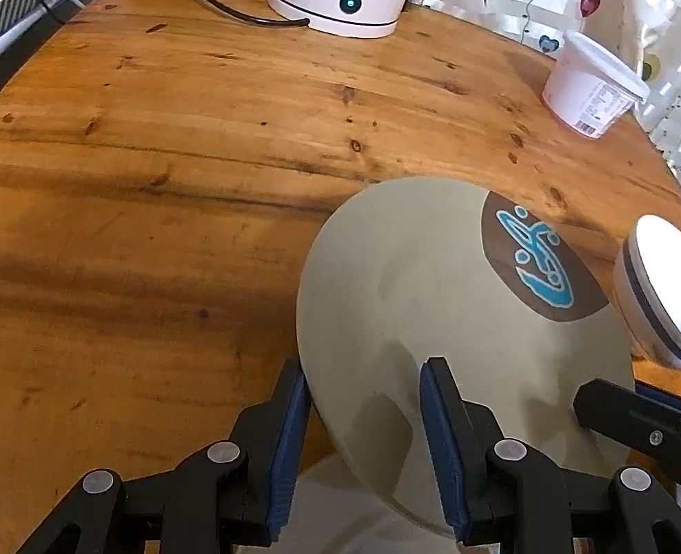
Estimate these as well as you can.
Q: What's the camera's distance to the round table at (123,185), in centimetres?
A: Maybe 20.7 centimetres.
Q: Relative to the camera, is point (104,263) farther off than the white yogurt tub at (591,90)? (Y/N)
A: N
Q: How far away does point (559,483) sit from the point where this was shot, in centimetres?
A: 6.6 centimetres from the camera.
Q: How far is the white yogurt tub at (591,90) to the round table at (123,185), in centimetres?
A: Best guess: 43.1 centimetres.
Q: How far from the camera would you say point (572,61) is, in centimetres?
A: About 35.5 centimetres.
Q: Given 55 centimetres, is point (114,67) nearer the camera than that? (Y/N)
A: Y
